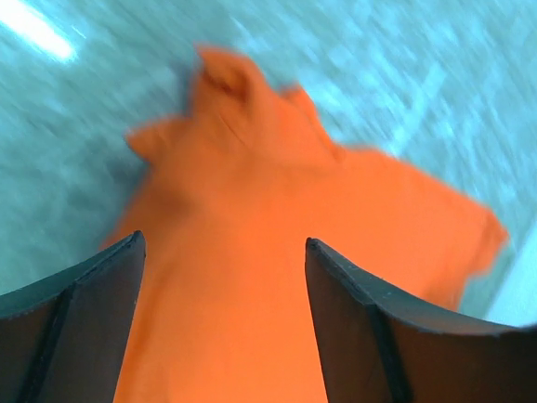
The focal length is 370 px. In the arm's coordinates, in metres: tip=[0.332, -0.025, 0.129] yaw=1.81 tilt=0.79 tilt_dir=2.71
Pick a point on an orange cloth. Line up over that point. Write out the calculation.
Orange cloth: pixel (249, 179)
Spot straight below the gripper: (138, 182)
Gap right in the picture ≈ 0.078 m
Gap up in the picture ≈ -0.002 m
Picture right, in the arm's axes = (cos(yaw), sin(yaw)) = (cos(1.81), sin(1.81)) = (-0.237, 0.972)
Picture up, in the arm's axes = (-sin(yaw), cos(yaw)) = (-0.972, -0.237)
Move = gap right × picture right + gap up × picture up = 0.078 × (-0.237, 0.972) + (-0.002) × (-0.972, -0.237) = (-0.017, 0.076) m
New position = tip + move = (0.332, -0.025) + (-0.017, 0.076) = (0.315, 0.051) m
Length of the move = √((-0.017)² + 0.076²) = 0.078 m
Already lined up (within 0.02 m)? 0.078 ≥ 0.02, so no
